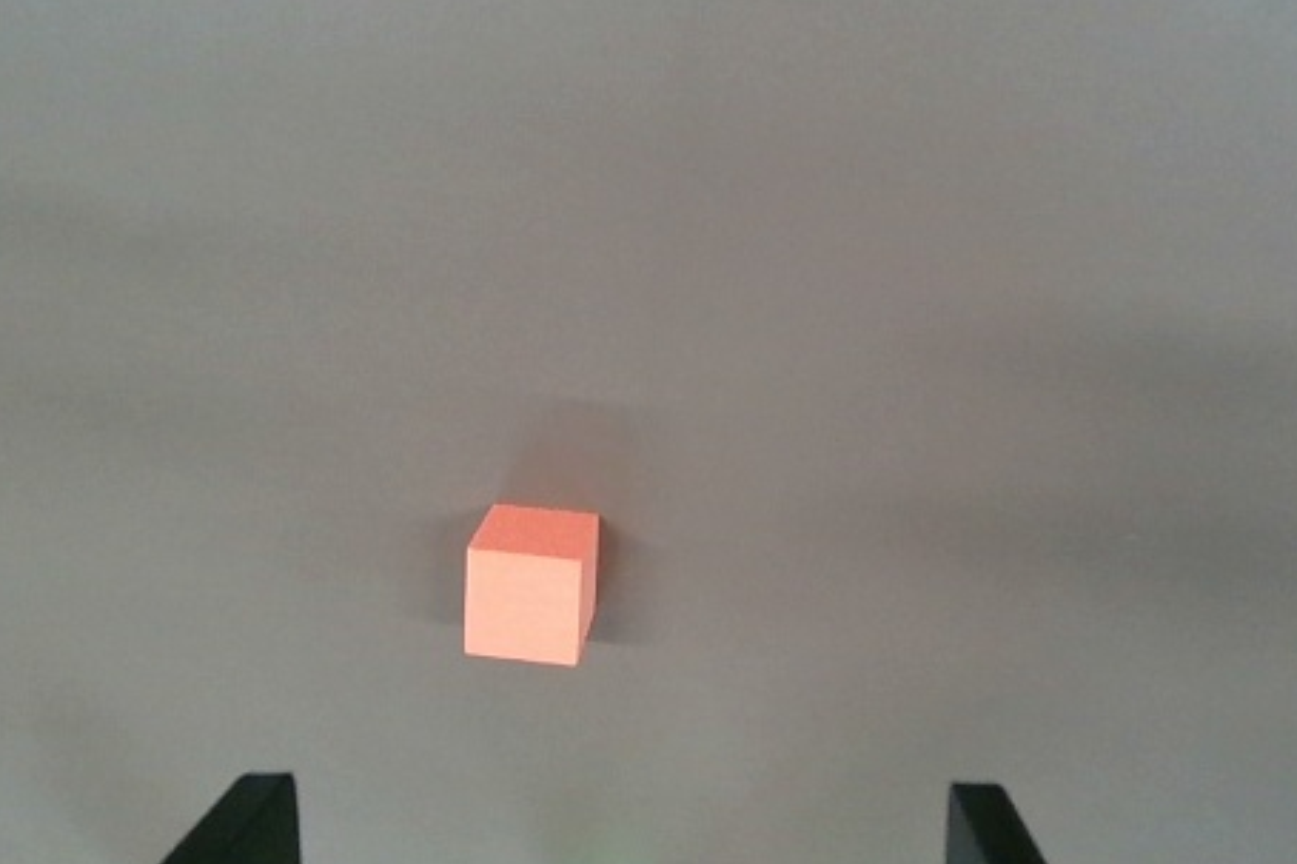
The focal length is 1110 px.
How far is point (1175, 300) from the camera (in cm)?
56.0
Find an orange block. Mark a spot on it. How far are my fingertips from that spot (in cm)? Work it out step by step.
Where the fingertips would meet: pixel (633, 802), depth ≈ 16.4 cm
Orange block: pixel (531, 583), depth ≈ 56.7 cm
Forward = object depth - fingertip depth = 56.7 - 16.4 = 40.3 cm
Right of the fingertips ≈ -7.9 cm
Down from the fingertips ≈ 3.4 cm
Total distance = √(forward² + right² + down²) = √(40.3² + (-7.9)² + 3.4²) = 41.2 cm
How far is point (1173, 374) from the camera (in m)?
0.573
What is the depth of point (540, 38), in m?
0.537
